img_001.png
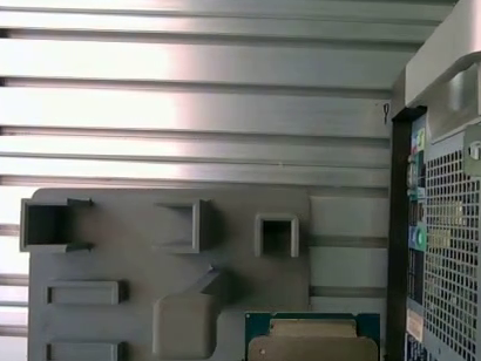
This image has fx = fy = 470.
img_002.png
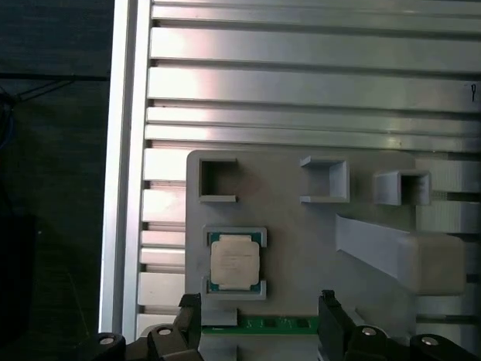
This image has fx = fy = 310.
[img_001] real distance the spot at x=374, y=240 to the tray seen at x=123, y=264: 20 cm
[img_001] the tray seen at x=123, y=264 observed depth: 37 cm
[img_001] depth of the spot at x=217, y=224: 37 cm
